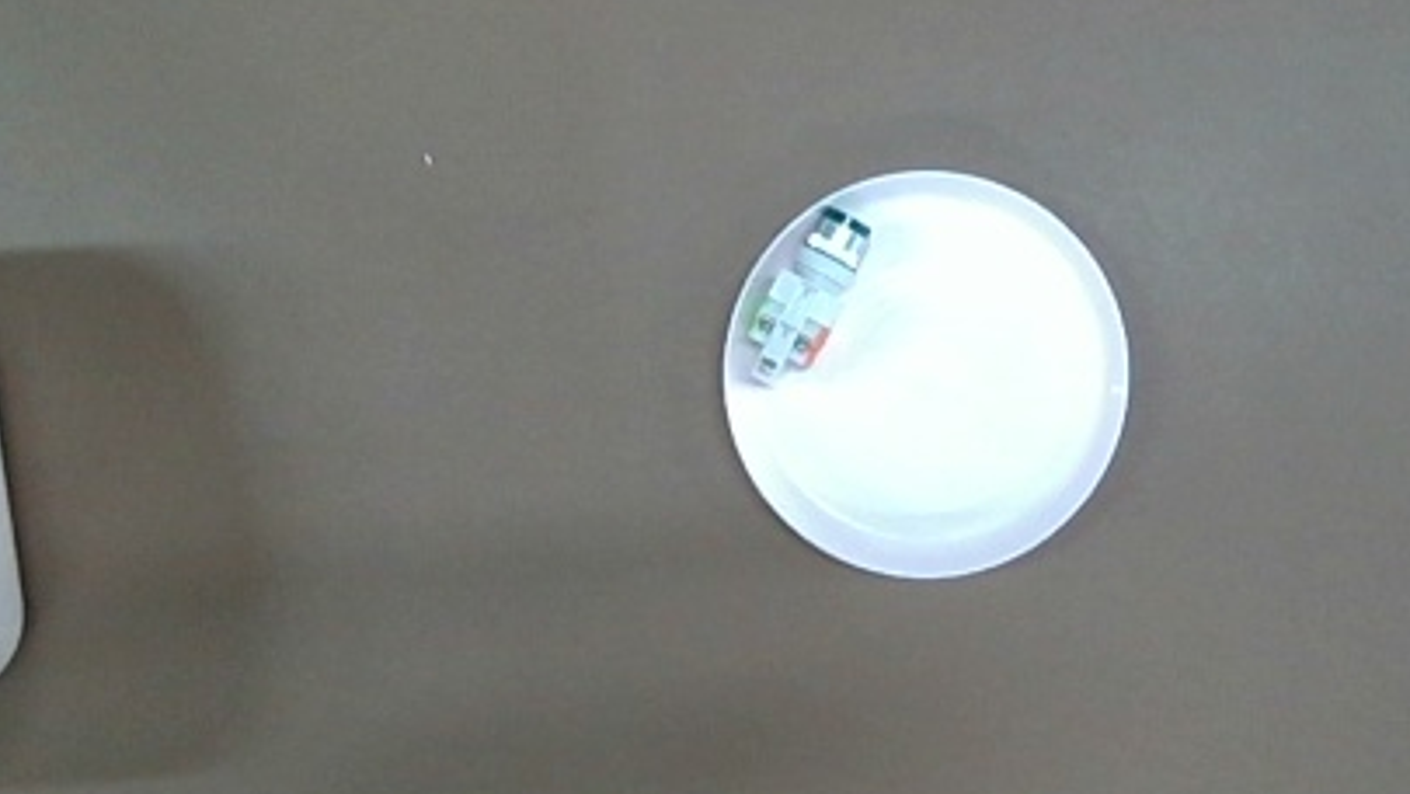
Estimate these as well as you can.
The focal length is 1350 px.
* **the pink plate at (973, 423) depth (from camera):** 62.8 centimeters
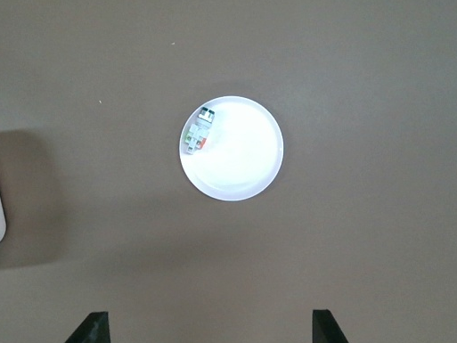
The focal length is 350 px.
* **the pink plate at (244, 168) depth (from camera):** 62.7 centimeters
